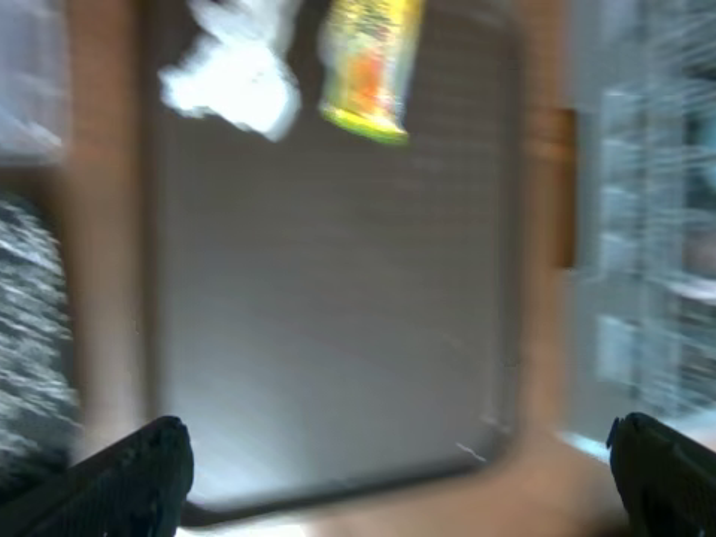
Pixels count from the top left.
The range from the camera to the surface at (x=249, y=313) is 0.350 m.
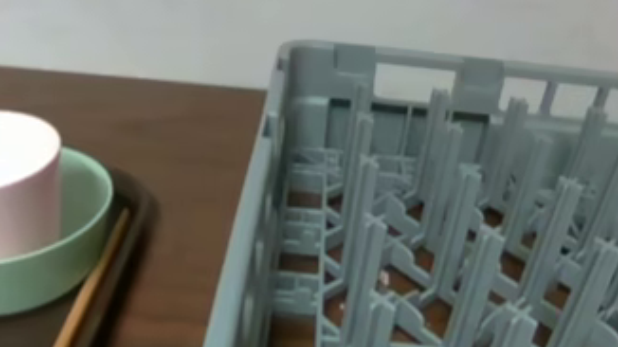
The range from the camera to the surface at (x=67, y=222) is 0.358 m.
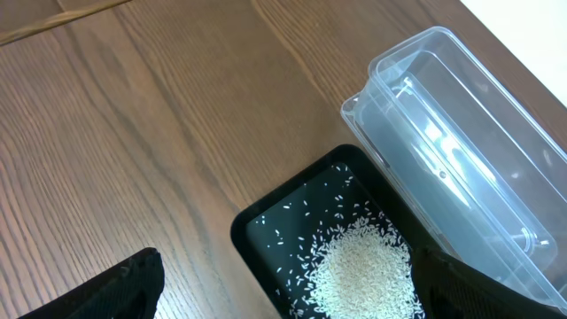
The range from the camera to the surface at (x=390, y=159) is 0.382 m.
